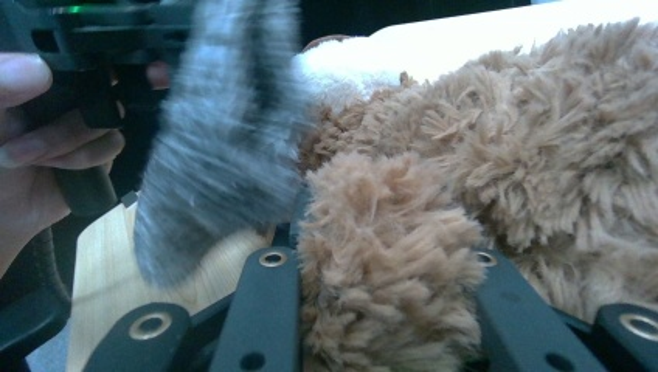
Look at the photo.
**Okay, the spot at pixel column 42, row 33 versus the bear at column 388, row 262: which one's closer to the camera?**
The bear at column 388, row 262.

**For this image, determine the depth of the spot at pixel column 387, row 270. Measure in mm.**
68 millimetres.

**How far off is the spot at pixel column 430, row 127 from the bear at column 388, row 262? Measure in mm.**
45 millimetres.

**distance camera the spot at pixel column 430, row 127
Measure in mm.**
95 millimetres.

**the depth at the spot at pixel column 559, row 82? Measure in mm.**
84 millimetres.

